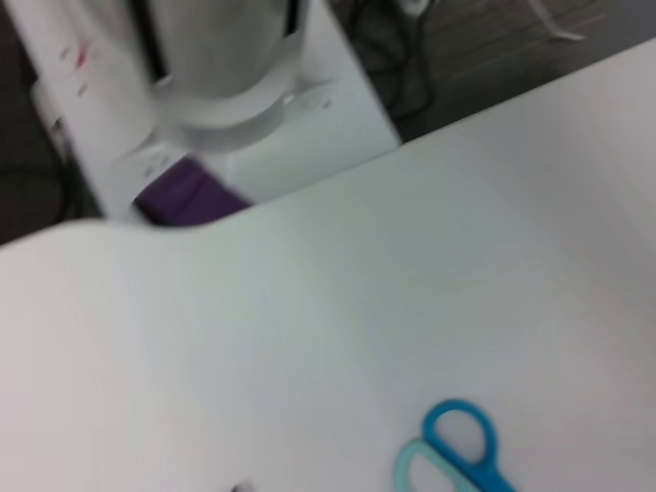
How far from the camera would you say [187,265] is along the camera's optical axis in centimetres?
28.1

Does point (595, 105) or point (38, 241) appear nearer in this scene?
point (38, 241)

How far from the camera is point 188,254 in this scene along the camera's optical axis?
0.282 meters

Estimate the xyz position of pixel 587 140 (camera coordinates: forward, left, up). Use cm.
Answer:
(32.5, -13.1, 5.5)

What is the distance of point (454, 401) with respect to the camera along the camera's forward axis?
28.3 cm

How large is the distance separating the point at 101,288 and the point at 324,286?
0.322 feet

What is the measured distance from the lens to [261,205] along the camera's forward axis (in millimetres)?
293

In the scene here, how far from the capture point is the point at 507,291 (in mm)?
299

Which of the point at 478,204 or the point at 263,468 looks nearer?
the point at 263,468

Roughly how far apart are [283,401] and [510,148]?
0.555ft

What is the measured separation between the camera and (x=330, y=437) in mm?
272

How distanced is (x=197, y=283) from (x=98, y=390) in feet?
0.196

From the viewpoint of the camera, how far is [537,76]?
97.0 cm

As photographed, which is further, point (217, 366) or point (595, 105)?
point (595, 105)

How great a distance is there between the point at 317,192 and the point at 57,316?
12.7 centimetres

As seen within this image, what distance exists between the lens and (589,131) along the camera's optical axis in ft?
1.071

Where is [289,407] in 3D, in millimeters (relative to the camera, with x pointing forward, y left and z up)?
(273, 20, -70)

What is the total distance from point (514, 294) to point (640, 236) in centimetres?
7.5

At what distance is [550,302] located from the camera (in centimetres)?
30.1

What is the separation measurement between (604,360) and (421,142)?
137 millimetres

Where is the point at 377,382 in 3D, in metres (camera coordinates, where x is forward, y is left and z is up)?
(0.280, -0.019, -0.061)
